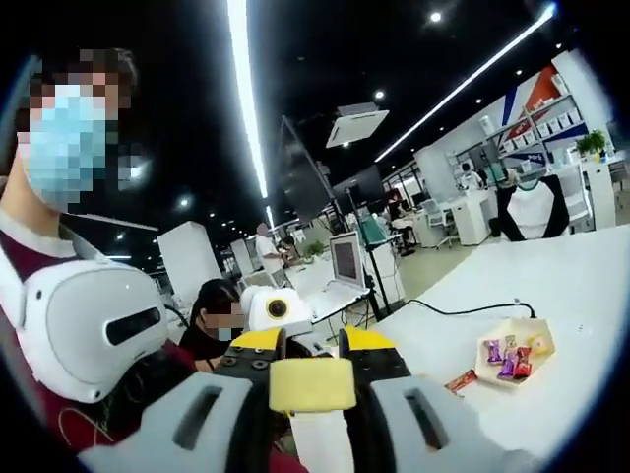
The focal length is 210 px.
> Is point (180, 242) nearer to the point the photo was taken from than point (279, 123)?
No.
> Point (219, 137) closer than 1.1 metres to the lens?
No.
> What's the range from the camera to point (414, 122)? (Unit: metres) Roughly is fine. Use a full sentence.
Point (414, 122) has a depth from the camera of 3.5 metres.
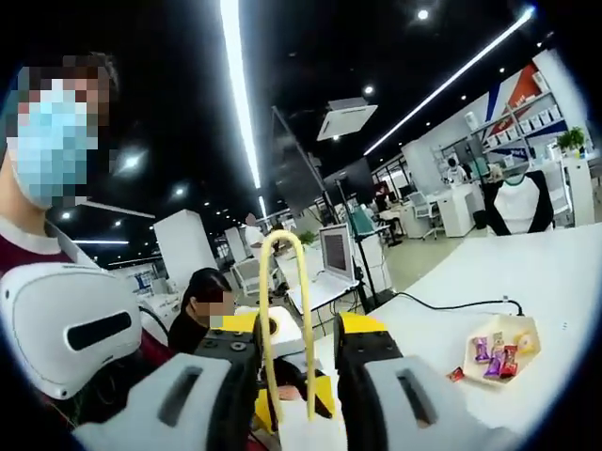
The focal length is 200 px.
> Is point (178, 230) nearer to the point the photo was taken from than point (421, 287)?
No.
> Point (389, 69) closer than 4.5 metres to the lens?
Yes.
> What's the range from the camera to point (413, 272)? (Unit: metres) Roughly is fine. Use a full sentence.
Point (413, 272) has a depth from the camera of 2.3 metres.
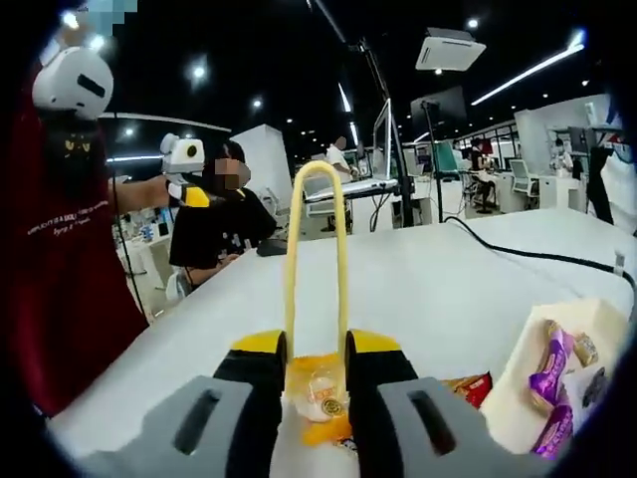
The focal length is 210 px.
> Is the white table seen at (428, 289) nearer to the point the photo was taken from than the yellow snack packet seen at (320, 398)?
No.
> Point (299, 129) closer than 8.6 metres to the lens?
Yes.
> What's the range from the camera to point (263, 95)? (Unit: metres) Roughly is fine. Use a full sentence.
Point (263, 95) has a depth from the camera of 3.3 metres.
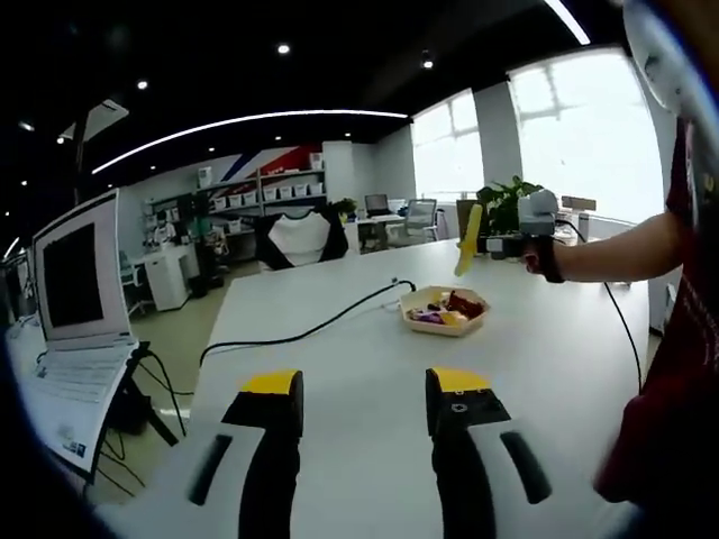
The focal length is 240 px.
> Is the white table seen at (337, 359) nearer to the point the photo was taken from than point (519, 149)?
Yes.
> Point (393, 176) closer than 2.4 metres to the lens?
No.
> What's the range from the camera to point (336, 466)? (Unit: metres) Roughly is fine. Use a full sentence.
Point (336, 466) has a depth from the camera of 0.2 metres.
